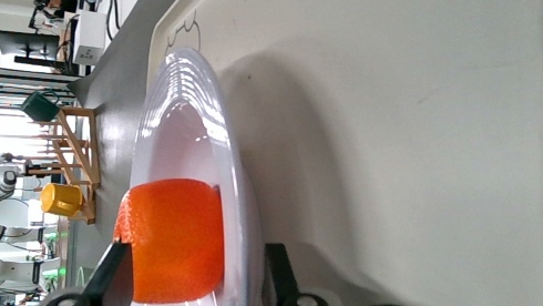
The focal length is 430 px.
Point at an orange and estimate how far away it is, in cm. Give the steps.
Location: (170, 218)
Opposite edges: (165, 180), (172, 302)
Span in the image = sqrt((172 - 165)^2 + (302 - 180)^2) = 122 px
Real span: about 6.3 cm
Distance = focal length * real span / span in the image = 430 * 6.3 / 122 = 22.2 cm
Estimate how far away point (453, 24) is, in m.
0.12
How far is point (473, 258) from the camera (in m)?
0.10
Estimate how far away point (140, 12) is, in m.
0.56
